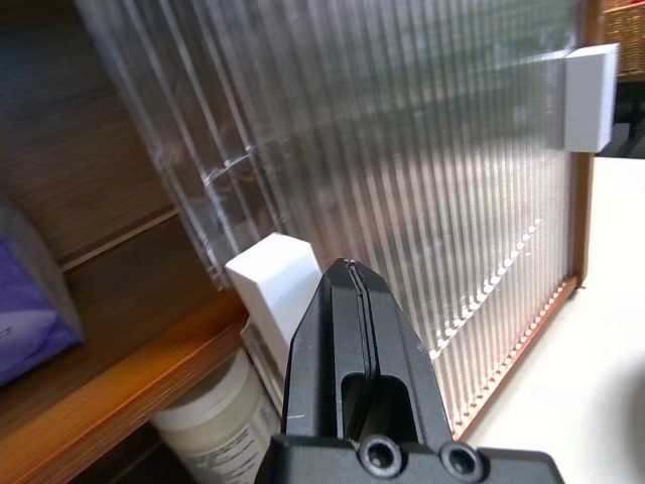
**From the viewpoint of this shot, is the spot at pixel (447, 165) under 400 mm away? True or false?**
true

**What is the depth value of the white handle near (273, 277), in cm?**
Its depth is about 9.2 cm.

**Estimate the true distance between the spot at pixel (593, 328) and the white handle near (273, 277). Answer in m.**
It comes to 0.269 m.

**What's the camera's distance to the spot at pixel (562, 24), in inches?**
Approximately 7.9 in.

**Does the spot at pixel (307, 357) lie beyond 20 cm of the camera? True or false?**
false

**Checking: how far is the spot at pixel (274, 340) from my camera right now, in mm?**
Approximately 100 mm.

